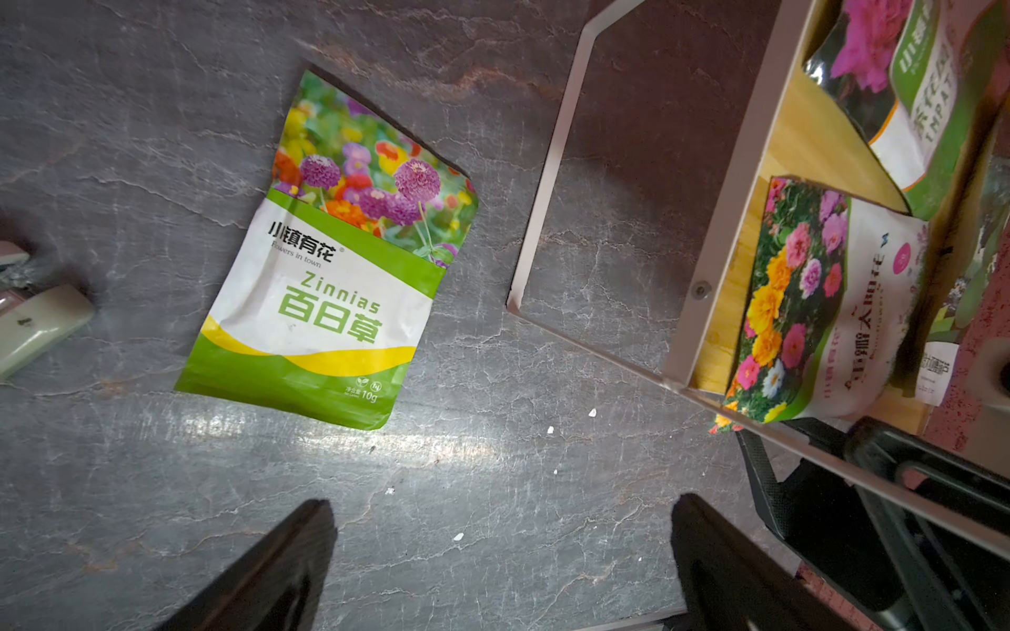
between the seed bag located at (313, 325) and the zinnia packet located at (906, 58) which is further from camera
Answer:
the seed bag
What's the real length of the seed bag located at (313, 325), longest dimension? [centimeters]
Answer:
approximately 17.3 cm
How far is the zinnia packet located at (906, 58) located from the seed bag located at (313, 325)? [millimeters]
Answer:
approximately 309 mm
